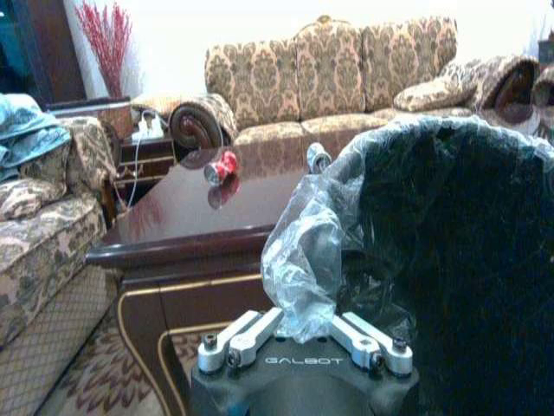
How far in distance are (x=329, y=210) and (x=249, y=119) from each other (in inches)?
83.63

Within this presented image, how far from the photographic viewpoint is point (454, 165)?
0.641 feet

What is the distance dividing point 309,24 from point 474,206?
7.733ft

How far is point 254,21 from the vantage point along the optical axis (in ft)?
7.725

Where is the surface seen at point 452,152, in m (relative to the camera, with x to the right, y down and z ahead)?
(0.119, -0.030, 0.194)

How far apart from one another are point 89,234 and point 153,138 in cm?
87.5

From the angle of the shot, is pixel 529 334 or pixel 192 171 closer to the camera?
pixel 529 334

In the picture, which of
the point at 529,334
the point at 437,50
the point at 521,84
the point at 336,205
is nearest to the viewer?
the point at 336,205

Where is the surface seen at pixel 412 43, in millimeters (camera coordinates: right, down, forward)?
(1002, -950, 2127)

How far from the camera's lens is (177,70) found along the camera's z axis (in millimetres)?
2426

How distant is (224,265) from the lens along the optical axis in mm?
625

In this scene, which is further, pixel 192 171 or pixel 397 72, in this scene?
pixel 397 72

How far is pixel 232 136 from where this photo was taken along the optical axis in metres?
1.788

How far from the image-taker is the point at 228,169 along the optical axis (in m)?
0.856

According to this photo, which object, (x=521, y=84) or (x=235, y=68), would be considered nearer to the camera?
(x=521, y=84)

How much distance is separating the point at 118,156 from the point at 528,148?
1.575 m

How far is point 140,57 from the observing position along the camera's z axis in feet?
7.848

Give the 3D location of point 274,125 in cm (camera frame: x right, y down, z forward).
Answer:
(-4.4, -46.5, 204.8)

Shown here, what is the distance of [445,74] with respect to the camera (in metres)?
2.097

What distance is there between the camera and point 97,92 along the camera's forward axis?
8.081 ft

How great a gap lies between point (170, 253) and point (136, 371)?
0.643m

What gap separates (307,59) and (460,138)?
2.160 m

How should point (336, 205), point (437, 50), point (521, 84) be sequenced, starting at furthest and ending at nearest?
point (437, 50) → point (521, 84) → point (336, 205)
